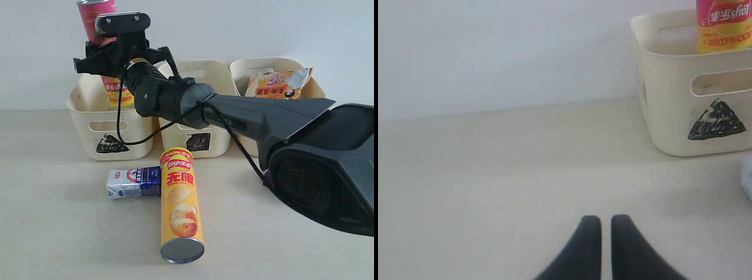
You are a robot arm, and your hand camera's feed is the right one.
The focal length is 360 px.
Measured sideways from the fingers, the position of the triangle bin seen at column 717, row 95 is 12.8 cm right.
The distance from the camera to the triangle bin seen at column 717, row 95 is 42.1 cm.
